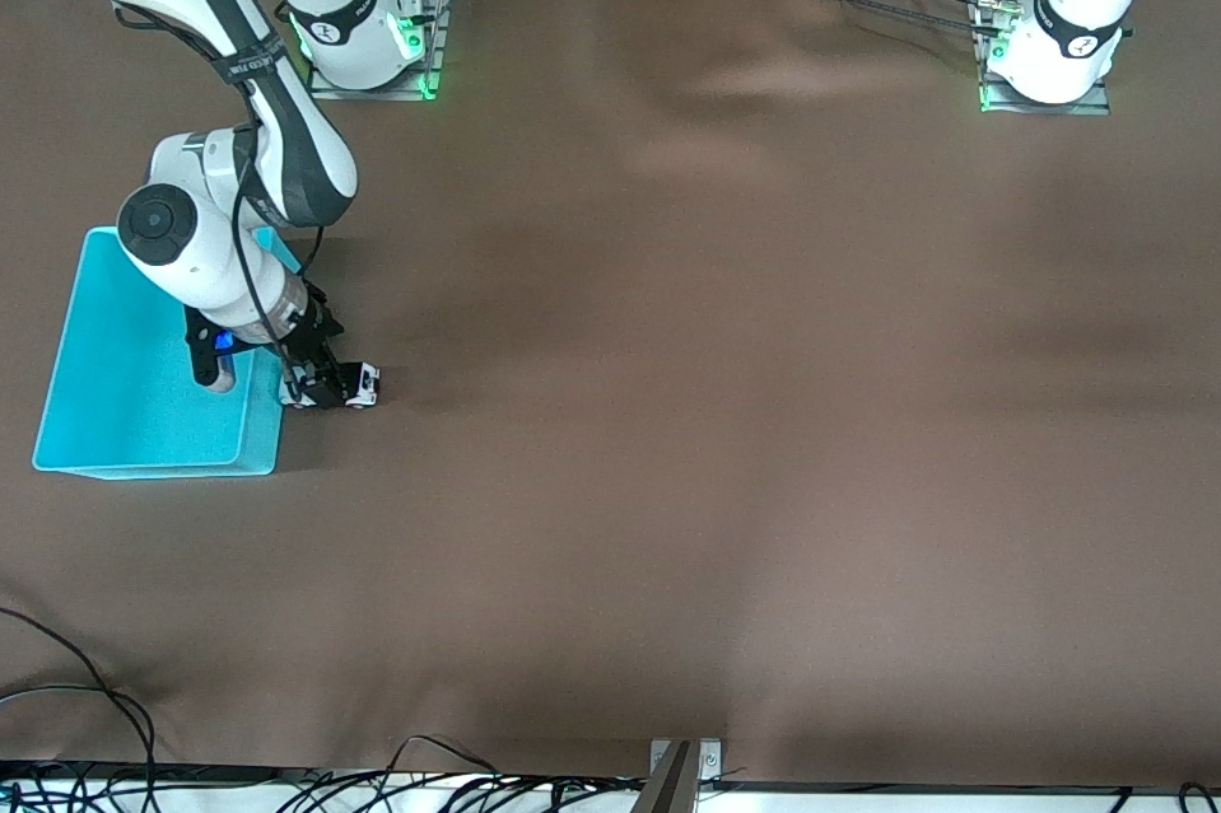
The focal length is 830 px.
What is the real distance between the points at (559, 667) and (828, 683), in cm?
32.1
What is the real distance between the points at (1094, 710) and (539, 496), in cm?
71.4
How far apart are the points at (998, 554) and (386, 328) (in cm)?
85.4
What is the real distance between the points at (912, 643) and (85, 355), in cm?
110.0
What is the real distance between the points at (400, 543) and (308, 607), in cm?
13.0
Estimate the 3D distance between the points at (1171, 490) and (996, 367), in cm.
26.4
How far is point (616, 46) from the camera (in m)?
1.260
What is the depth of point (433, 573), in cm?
102.7
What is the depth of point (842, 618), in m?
1.009
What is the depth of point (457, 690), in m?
0.983
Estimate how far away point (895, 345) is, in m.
1.123
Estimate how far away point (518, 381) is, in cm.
110.7
